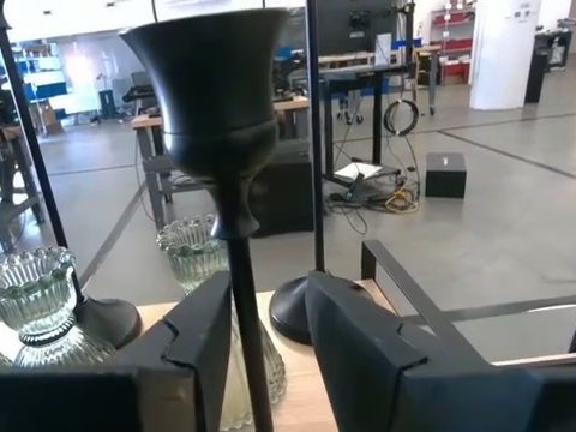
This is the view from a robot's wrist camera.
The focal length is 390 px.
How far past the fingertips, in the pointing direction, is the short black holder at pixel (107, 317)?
Roughly 12.1 centimetres
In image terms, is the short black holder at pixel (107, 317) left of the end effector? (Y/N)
Y
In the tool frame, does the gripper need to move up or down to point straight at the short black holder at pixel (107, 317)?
Down
